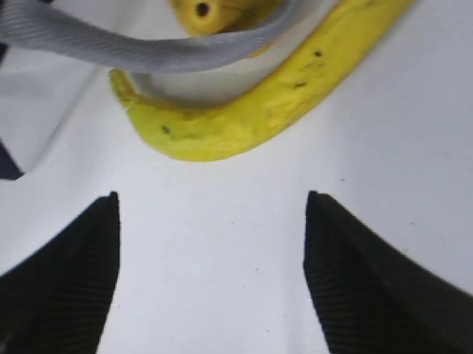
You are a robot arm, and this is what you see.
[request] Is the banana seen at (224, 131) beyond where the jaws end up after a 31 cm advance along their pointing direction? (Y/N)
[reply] N
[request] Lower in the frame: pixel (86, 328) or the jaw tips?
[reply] pixel (86, 328)
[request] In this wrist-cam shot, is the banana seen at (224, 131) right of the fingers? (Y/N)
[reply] Y
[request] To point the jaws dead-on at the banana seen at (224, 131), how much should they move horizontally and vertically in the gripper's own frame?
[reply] right 1.2 cm and down 3.4 cm
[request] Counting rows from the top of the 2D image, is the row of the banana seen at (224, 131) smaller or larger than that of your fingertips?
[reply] smaller
